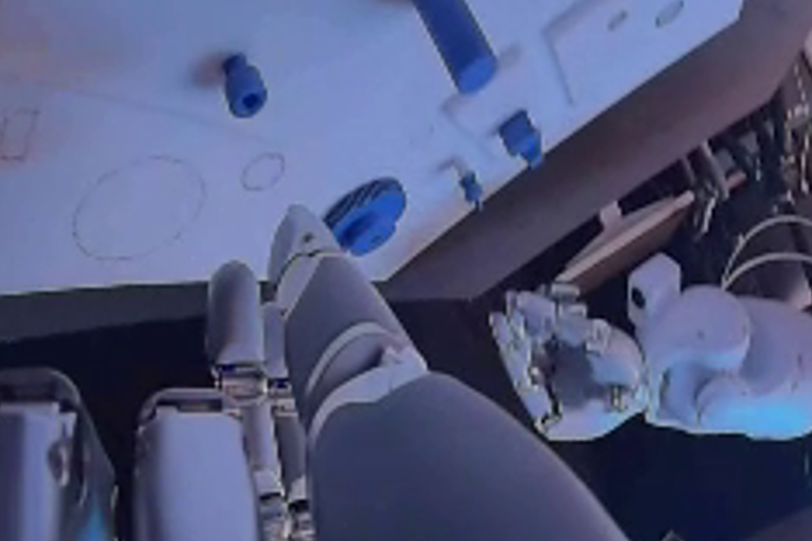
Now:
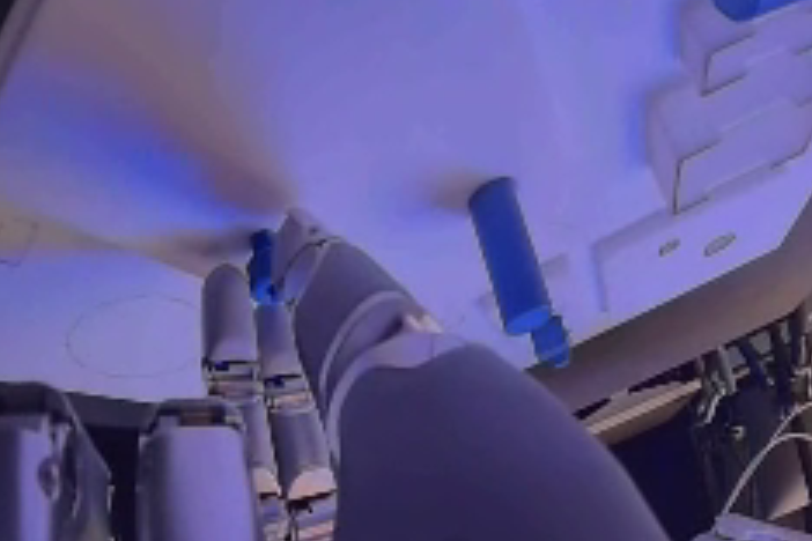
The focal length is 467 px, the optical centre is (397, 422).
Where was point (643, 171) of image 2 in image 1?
out of view
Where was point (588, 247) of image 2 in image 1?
[539, 33]
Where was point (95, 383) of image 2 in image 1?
[101, 272]
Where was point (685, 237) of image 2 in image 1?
[632, 8]
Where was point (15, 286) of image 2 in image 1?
[21, 181]
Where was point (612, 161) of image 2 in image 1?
out of view
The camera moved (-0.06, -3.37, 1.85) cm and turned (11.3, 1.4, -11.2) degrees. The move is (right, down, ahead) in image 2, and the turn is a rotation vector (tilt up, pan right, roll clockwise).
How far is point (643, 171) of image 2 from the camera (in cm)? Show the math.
In image 1: out of view, so can't triangulate
Depth: about 17.0 cm
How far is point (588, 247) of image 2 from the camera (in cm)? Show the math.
In image 1: (539, 33)
Lens distortion: too large to triangulate
Depth: about 22.0 cm
